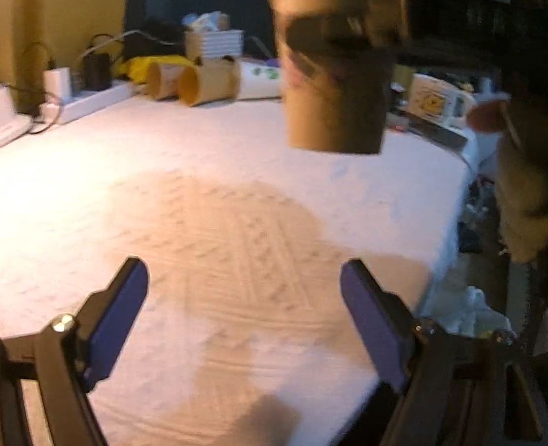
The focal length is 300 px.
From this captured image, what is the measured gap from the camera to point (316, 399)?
0.431 feet

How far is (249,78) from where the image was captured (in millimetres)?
449

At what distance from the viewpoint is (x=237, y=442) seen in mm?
109

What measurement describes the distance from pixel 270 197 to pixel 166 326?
5.98 inches

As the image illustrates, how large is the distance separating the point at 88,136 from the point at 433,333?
1.353ft

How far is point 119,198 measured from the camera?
23.9cm

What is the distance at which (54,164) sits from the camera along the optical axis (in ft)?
0.886

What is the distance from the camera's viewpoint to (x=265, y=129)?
394mm

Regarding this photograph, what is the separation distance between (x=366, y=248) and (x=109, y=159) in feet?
0.900

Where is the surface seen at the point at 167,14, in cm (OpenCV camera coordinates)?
(-23.6, -47.6, 53.8)

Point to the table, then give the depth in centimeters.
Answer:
[97,212], 21.9 centimeters

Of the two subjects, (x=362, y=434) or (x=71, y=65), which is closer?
(x=362, y=434)

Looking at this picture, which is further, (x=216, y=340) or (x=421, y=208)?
(x=421, y=208)

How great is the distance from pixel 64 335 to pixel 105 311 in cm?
1.6

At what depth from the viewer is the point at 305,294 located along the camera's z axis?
0.612 feet

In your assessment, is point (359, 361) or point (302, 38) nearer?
point (302, 38)

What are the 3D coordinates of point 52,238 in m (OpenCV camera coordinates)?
(-0.167, 0.017, 0.186)

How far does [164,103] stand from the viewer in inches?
17.94
